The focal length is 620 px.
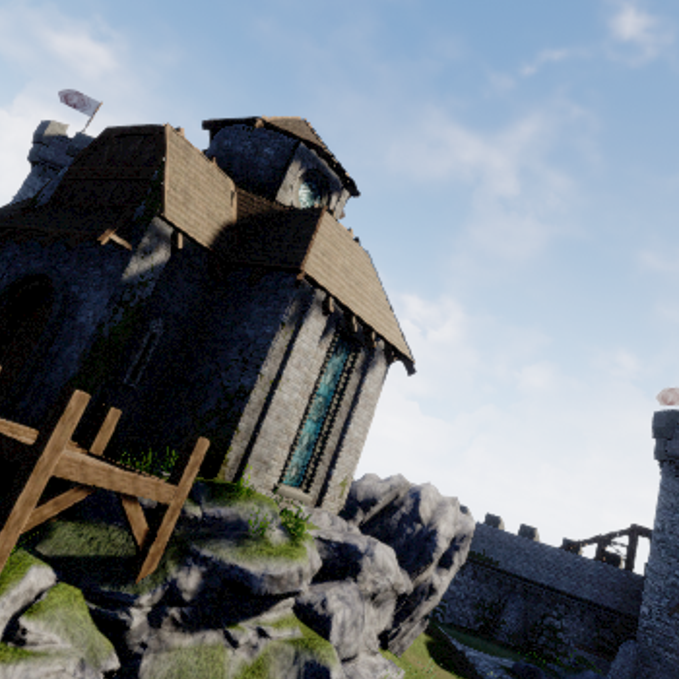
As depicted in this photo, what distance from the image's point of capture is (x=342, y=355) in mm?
19986

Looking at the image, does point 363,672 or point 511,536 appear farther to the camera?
point 511,536

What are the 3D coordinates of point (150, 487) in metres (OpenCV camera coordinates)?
(-3.49, 2.71, 12.69)

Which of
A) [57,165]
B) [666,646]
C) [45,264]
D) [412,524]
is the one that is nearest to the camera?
[45,264]

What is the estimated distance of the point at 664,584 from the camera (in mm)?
37503

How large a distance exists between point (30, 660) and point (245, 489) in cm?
534

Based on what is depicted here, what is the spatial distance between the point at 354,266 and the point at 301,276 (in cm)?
429

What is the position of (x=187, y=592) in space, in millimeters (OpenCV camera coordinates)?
(-2846, 4801, 13155)

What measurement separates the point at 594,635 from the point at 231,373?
36.4m

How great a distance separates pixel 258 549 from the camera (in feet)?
46.2

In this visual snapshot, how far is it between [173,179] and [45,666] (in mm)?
11816

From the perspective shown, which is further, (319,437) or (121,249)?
(319,437)

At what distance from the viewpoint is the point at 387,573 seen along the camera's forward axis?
17.7 m

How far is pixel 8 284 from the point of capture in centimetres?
1877

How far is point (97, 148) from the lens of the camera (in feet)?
66.5

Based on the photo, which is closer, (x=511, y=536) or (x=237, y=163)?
(x=237, y=163)

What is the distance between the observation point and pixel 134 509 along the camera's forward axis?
12.6 metres

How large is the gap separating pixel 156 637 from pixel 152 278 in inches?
337

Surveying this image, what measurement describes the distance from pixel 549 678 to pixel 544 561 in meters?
16.7

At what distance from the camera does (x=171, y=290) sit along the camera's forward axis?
17964 millimetres

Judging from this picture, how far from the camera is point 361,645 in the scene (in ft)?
54.6

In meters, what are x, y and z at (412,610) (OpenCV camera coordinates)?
(2.44, 8.43, 20.69)

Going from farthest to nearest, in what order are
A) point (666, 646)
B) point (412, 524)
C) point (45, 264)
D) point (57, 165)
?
point (57, 165) → point (666, 646) → point (412, 524) → point (45, 264)
